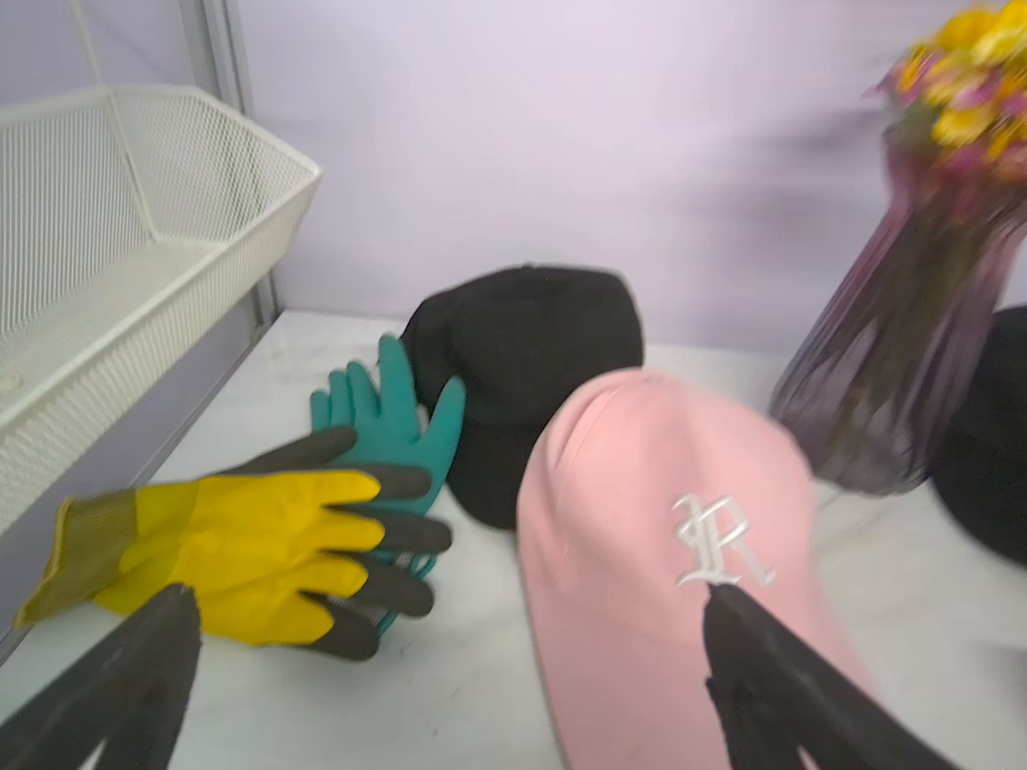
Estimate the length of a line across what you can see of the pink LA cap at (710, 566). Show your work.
Actual span ≈ 15.1 cm
Edges: (530, 619), (810, 537)
Apparent span = √((810 - 530)² + (619 - 537)²) = 292 px
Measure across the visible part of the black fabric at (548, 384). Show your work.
Actual span ≈ 14.6 cm
Edges: (466, 413), (643, 352)
Apparent span = √((643 - 466)² + (413 - 352)²) = 187 px
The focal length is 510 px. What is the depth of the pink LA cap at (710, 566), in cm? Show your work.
Distance = focal length × actual span / apparent span = 510 × 15.1 / 292 = 26.4 cm
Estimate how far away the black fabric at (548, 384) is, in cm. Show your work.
Distance = focal length × actual span / apparent span = 510 × 14.6 / 187 = 39.8 cm
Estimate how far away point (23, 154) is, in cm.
25.3
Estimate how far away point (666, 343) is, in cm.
53.3
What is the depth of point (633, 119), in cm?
44.1
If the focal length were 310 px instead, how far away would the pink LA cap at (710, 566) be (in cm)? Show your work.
Distance = focal length × actual span / apparent span = 310 × 15.1 / 292 = 16.0 cm
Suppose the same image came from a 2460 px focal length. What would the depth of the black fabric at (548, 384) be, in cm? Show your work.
Distance = focal length × actual span / apparent span = 2460 × 14.6 / 187 = 192.1 cm
